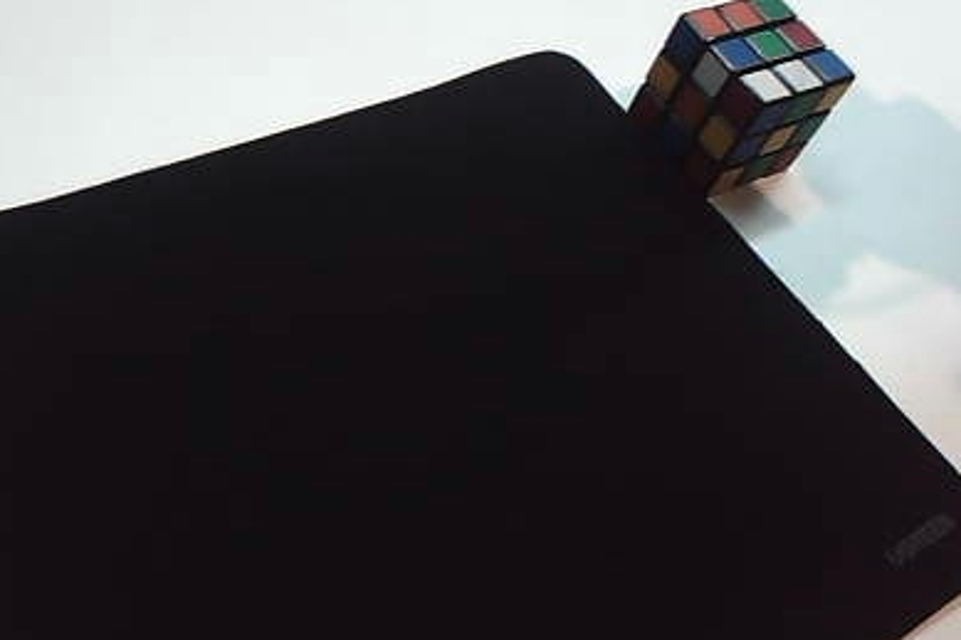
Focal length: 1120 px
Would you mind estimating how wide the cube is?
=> 0.077 metres
